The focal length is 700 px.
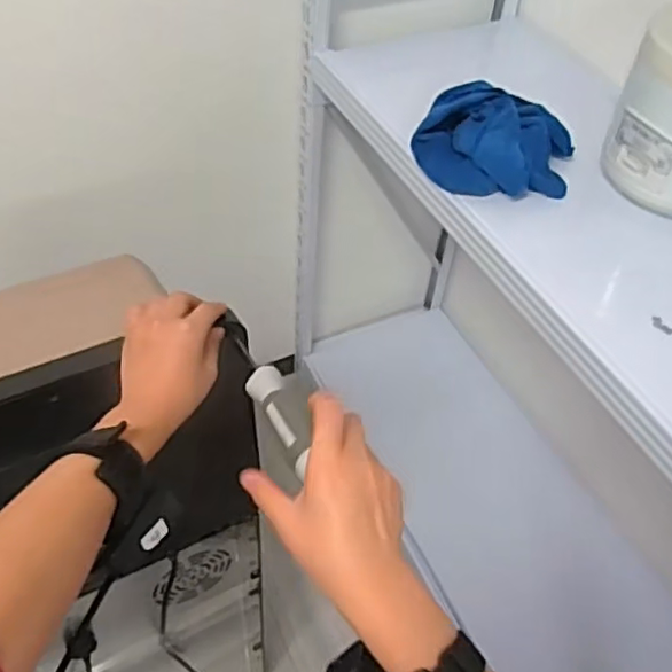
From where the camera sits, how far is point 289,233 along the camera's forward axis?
4.952 feet

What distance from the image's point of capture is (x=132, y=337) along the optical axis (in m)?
0.55

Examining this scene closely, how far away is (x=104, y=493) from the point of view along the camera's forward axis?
1.442ft

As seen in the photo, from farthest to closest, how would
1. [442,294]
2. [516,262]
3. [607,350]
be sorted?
1. [442,294]
2. [516,262]
3. [607,350]

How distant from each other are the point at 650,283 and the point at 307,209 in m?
0.70

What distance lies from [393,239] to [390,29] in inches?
22.96

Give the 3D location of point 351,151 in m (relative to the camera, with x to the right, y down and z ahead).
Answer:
(0.032, -0.384, 1.459)

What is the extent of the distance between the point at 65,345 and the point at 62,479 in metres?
0.18

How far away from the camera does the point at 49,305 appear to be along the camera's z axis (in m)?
0.61

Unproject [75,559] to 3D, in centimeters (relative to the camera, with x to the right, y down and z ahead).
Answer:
(-15.3, 13.1, 40.9)

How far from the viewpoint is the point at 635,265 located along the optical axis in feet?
3.41

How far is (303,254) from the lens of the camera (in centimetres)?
154.0

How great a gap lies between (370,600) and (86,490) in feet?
0.60

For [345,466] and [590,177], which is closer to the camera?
[345,466]

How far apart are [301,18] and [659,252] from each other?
0.70 m

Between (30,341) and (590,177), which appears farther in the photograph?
(590,177)

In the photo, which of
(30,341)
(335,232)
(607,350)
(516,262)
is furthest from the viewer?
(335,232)

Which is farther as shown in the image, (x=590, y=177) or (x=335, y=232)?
(x=335, y=232)

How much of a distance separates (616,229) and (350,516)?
2.738ft

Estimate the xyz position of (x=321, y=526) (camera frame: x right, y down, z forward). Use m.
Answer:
(-0.008, 0.110, 0.404)

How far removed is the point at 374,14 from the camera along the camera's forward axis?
1174 mm

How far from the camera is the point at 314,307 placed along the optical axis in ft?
5.72

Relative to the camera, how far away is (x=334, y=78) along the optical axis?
1.19 meters
